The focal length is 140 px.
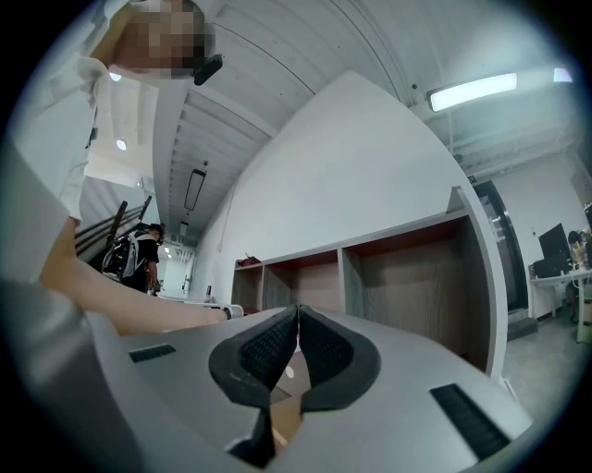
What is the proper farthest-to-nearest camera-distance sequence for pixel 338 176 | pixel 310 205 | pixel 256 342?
pixel 310 205, pixel 338 176, pixel 256 342

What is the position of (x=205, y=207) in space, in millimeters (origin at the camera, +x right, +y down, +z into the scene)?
(-2209, -690, 2952)

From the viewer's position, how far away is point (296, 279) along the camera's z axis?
0.538 meters

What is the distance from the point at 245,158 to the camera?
6.088ft

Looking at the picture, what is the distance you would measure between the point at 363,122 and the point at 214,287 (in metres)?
1.951

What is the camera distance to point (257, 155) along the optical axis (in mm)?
1667

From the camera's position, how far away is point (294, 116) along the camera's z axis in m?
1.195

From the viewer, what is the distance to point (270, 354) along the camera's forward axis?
0.227ft

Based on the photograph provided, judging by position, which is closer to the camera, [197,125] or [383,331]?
[383,331]

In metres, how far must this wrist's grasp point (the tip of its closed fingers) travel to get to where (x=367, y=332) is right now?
0.062

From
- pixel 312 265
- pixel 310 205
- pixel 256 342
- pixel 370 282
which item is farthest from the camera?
pixel 310 205

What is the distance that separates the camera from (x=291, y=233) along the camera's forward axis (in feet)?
2.146

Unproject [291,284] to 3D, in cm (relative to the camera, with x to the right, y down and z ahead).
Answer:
(-2.6, 19.5, 54.9)

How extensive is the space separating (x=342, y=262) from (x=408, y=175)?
13.13 inches

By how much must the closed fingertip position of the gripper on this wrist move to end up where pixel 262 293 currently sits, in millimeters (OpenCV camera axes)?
(-117, 145, 349)

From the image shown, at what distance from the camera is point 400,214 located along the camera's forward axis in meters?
0.330

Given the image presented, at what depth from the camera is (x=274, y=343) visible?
0.074m

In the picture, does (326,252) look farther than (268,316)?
Yes

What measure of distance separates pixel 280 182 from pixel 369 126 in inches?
24.20

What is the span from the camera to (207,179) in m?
2.175

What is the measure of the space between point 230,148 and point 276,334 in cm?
227.3

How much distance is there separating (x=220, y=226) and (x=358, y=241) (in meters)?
2.191

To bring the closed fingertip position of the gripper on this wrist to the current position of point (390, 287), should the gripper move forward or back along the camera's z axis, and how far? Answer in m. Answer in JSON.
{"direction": "forward", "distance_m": 0.185}

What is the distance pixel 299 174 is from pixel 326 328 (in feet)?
2.643

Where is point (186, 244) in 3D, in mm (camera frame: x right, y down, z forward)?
(-3782, 278, 3984)

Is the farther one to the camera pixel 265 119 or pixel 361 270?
pixel 265 119

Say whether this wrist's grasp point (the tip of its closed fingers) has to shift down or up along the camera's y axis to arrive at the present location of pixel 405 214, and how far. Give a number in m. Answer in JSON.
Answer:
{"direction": "up", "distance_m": 0.111}
